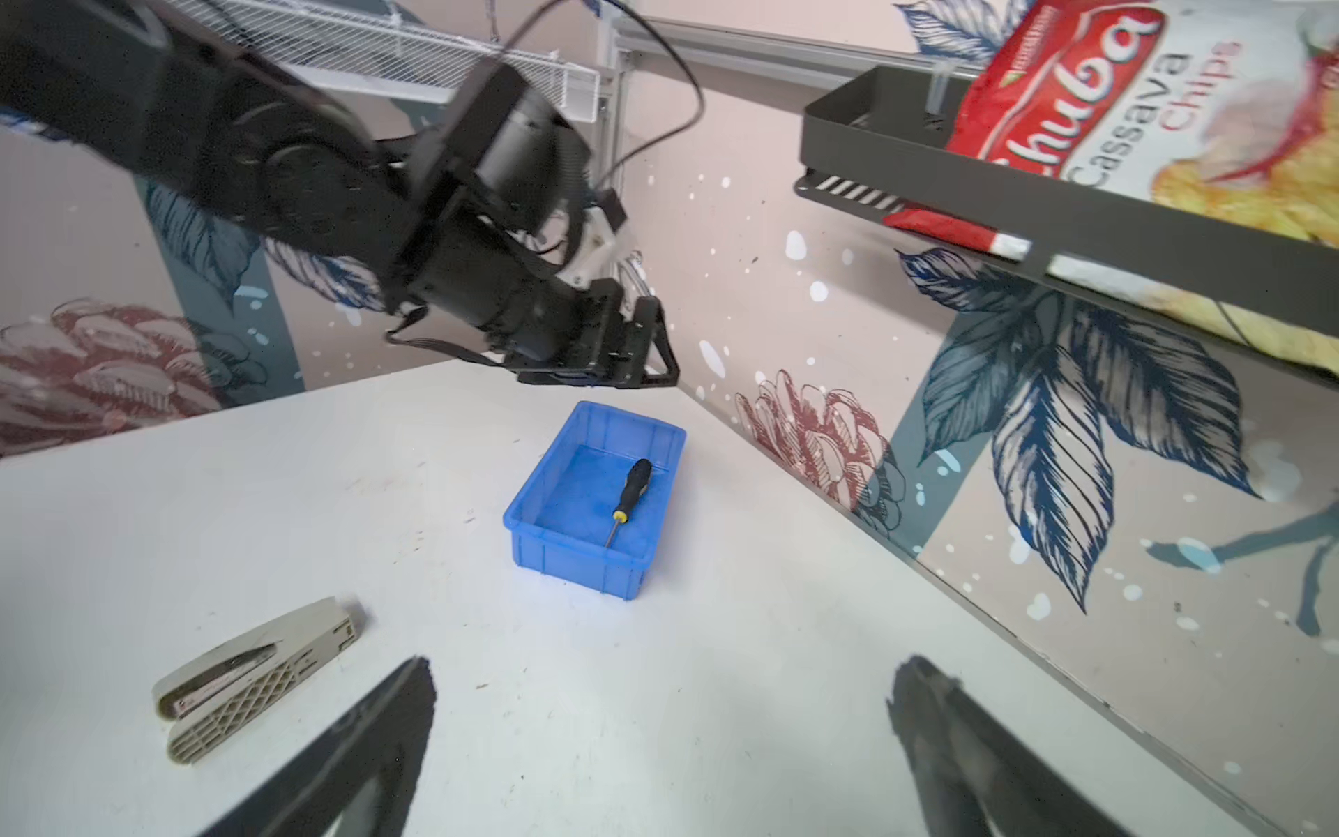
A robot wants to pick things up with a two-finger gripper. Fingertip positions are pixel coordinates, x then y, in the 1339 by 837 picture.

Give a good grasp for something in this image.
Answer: [[228, 636], [289, 718]]

